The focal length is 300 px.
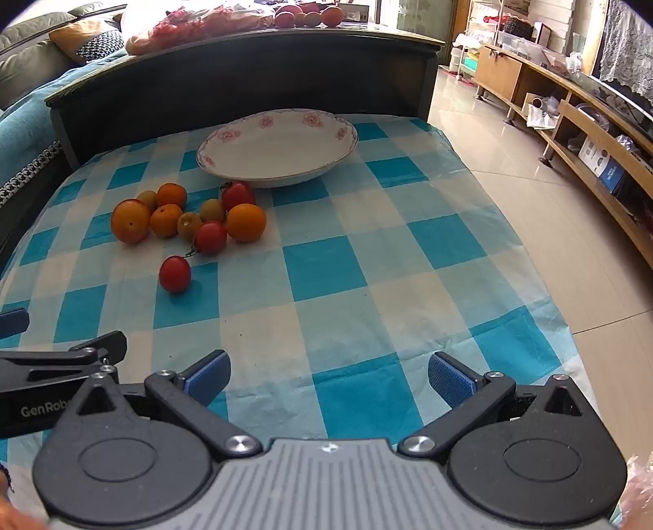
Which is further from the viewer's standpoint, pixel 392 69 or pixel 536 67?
pixel 536 67

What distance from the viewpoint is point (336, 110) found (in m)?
0.408

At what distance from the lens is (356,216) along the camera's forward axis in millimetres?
273

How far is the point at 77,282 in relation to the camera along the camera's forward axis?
0.723 feet

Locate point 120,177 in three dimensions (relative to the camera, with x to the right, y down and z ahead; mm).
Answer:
(-291, -148, 330)

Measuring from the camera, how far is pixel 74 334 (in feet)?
0.617

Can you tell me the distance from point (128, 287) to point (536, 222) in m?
0.940

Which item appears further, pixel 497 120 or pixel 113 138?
pixel 497 120

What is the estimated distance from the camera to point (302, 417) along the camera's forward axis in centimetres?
16.5

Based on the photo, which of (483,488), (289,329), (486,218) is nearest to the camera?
(483,488)

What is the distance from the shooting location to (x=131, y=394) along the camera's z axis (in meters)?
0.072

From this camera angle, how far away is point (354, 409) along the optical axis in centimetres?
16.8

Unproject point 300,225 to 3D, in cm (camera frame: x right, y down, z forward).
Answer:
(-2.5, -5.2, 26.6)

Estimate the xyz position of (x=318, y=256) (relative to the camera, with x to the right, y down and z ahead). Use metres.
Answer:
(-0.009, -0.022, 0.244)

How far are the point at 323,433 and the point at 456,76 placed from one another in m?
2.558

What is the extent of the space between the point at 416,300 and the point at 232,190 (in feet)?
0.596

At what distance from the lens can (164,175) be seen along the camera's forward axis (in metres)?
0.328

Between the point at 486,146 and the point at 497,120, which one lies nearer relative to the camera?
the point at 486,146

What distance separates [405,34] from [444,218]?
294 mm

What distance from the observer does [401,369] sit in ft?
0.599

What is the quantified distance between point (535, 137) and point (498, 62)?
1.500ft

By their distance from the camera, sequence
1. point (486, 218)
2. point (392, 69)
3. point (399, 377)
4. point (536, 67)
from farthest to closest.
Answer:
point (536, 67), point (392, 69), point (486, 218), point (399, 377)

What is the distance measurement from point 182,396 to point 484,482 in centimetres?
7.5
